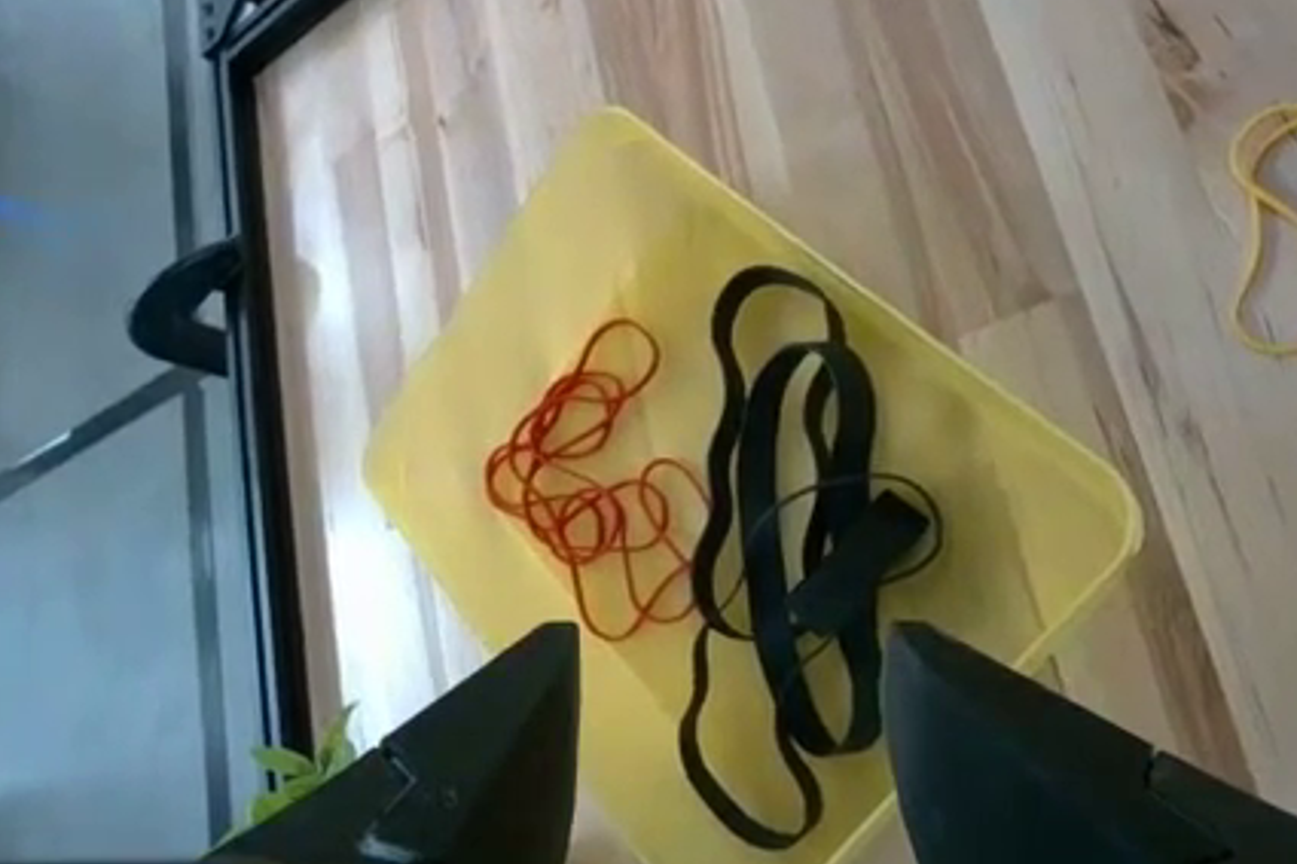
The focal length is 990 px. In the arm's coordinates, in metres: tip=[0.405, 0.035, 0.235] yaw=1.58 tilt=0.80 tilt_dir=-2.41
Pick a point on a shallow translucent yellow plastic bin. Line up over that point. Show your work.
Shallow translucent yellow plastic bin: at (630, 239)
Spot straight below the gripper: (1138, 704)
Gap right in the image ≈ -0.179 m
Gap up in the image ≈ 0.199 m
Image right, in the arm's axes = (cos(yaw), sin(yaw)) = (cos(1.58), sin(1.58)) = (-0.009, 1.000)
Image up, in the arm's axes = (-sin(yaw), cos(yaw)) = (-1.000, -0.009)
Move = gap right × image right + gap up × image up = -0.179 × (-0.009, 1.000) + 0.199 × (-1.000, -0.009) = (-0.197, -0.181) m
Target = tip + move = (0.405, 0.035) + (-0.197, -0.181) = (0.208, -0.146) m
Length of the move = √((-0.197)² + (-0.181)²) = 0.268 m
Already lined up (within 0.02 m)? 0.268 ≥ 0.02, so no
